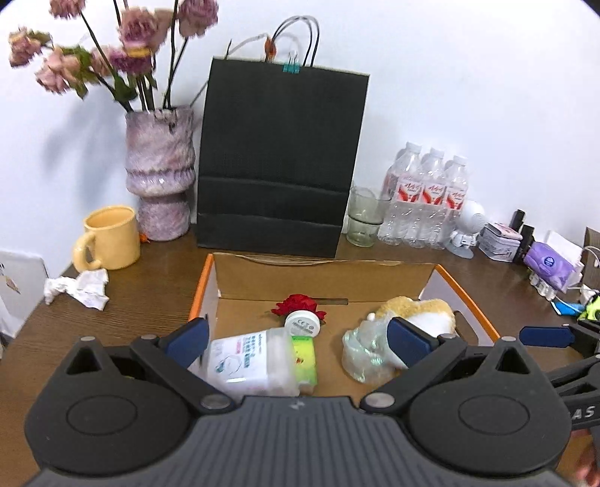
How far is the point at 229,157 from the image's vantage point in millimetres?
425

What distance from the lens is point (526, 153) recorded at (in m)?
0.552

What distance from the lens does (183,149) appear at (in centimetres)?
42.6

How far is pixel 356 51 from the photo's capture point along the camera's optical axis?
44.0 centimetres

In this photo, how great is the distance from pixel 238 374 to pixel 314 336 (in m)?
0.124

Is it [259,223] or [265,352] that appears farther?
[259,223]

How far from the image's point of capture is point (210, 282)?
1.032 ft

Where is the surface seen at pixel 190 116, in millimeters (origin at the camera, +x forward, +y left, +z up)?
(412, 184, 227)

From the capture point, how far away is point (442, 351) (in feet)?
0.270

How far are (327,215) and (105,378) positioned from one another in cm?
44.4

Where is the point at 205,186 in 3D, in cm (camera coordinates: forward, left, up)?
(44.0, 15.6, 10.7)

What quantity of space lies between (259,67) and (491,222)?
0.698 metres

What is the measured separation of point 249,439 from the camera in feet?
0.151

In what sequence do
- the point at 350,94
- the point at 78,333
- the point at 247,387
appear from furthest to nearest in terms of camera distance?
the point at 350,94 > the point at 78,333 > the point at 247,387

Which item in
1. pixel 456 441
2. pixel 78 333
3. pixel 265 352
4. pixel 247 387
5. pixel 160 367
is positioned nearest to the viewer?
pixel 456 441

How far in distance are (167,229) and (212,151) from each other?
170 mm

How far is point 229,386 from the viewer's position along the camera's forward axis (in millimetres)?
210

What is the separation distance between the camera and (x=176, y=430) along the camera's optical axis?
0.045m

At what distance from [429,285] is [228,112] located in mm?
415

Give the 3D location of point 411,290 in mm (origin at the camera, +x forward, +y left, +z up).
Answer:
(413, -177, -64)

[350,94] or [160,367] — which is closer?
[160,367]

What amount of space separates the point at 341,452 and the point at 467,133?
696 mm

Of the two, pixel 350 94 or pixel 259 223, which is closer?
pixel 350 94
